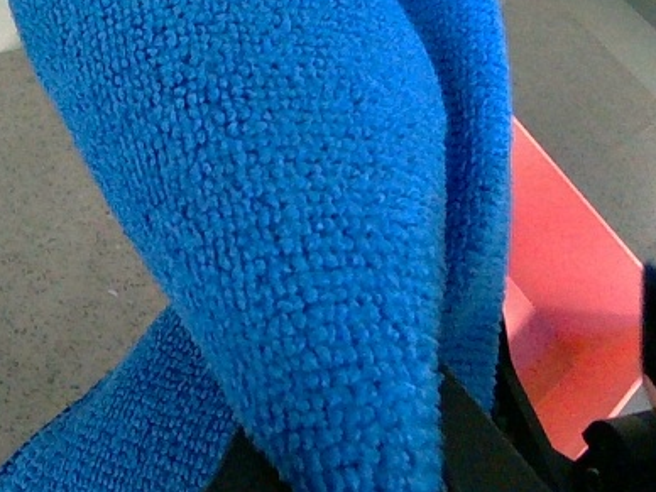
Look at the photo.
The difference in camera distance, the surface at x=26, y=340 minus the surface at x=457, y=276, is 290 mm.
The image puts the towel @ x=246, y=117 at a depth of 81 mm.
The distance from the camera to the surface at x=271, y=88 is 84 mm.
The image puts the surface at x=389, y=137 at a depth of 85 mm.
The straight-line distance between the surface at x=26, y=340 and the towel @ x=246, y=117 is 370 mm.
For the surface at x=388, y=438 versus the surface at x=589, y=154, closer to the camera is the surface at x=388, y=438.
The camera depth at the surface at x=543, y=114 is 830 mm.
